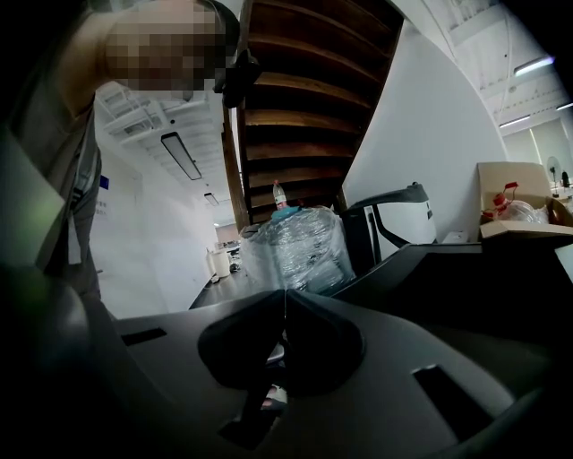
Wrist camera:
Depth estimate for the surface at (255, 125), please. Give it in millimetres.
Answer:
794 mm
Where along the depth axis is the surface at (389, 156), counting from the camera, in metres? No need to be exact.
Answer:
1.01 m
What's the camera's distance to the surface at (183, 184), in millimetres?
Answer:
2724 mm
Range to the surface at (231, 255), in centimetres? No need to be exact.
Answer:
534 cm
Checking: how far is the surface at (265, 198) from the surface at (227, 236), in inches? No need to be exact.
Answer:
179 in
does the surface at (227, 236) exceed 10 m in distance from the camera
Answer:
No
